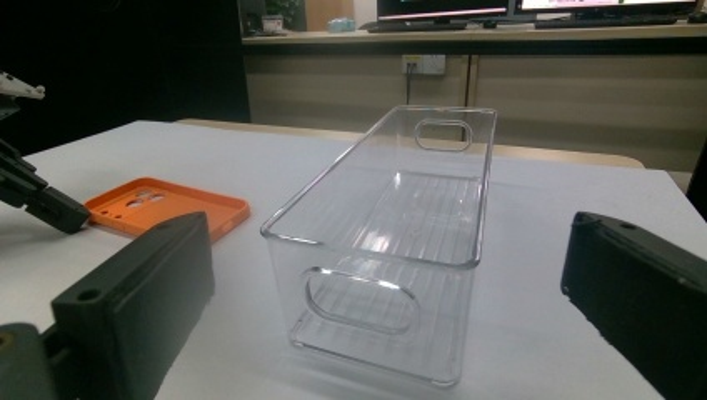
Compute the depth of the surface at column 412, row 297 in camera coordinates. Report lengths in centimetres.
15.2 centimetres
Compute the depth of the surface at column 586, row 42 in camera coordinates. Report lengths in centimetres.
94.8 centimetres
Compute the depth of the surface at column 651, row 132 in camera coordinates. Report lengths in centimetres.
132.7 centimetres
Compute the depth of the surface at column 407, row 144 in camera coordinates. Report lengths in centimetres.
38.7 centimetres
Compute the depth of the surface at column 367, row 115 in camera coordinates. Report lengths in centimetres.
164.9 centimetres
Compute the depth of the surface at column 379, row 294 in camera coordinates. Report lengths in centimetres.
17.6 centimetres
